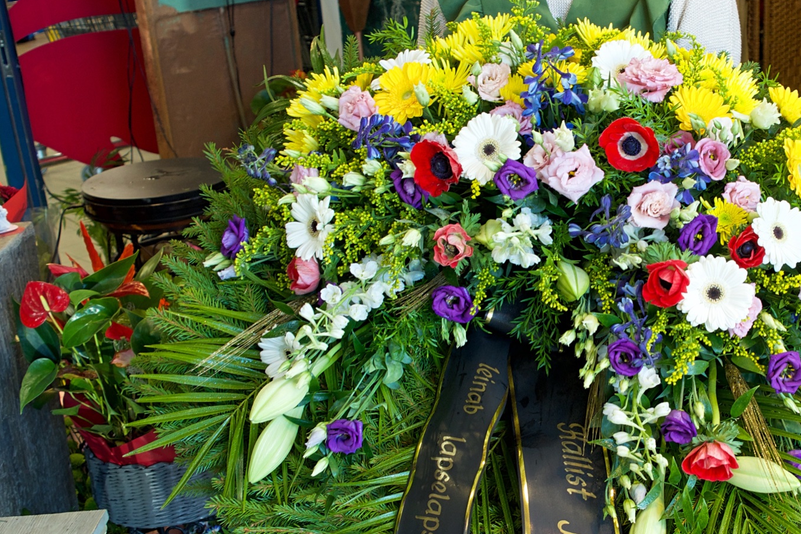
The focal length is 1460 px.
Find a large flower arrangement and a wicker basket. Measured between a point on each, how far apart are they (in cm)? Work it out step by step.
Large flower arrangement: pixel (588, 271), depth ≈ 163.4 cm
Wicker basket: pixel (143, 495), depth ≈ 213.5 cm
Offset across the image ≈ 71.6 cm
Depth offset = 213.5 - 163.4 = 50.1 cm
Straight-line distance = √(offset across the image² + depth offset²) = √(71.6² + 50.1²) = 87.4 cm
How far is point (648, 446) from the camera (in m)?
1.58
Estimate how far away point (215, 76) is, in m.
3.70
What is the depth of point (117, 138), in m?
3.80
